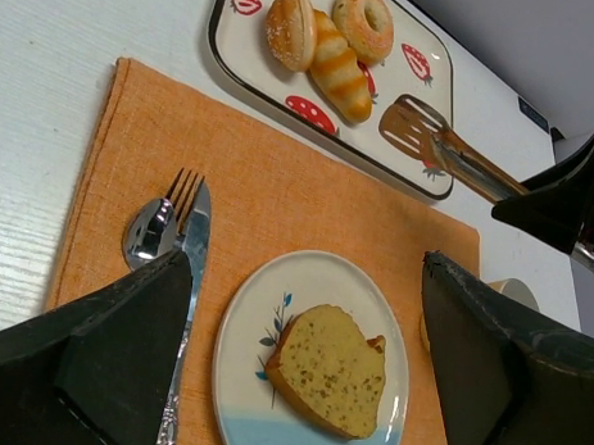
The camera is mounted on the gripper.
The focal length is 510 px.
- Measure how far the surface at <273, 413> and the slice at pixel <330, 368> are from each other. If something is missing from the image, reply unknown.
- approximately 5.5 cm
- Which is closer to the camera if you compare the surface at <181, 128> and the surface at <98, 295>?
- the surface at <98, 295>
